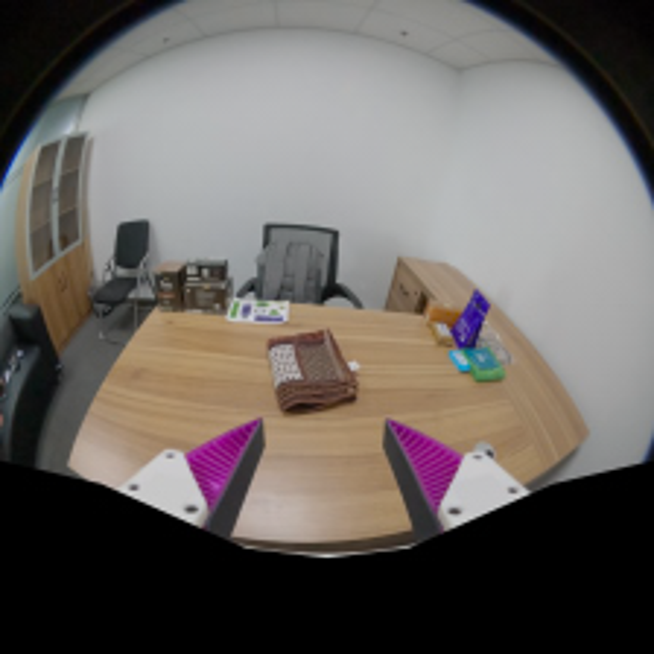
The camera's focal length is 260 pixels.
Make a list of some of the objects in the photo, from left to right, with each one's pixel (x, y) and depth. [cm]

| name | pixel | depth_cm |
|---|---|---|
| black office chair | [127, 267] | 152.7 |
| cardboard box | [167, 275] | 65.1 |
| cardboard box | [197, 270] | 66.6 |
| cardboard box | [199, 296] | 70.7 |
| gray backpack | [284, 270] | 120.0 |
| brown folded cloth | [310, 372] | 55.6 |
| black office chair | [325, 240] | 133.2 |
| wooden cabinet | [416, 284] | 133.6 |
| orange box | [433, 310] | 86.9 |
| small blue packet | [459, 360] | 71.1 |
| small blue packet | [465, 331] | 77.9 |
| green box | [483, 363] | 70.2 |

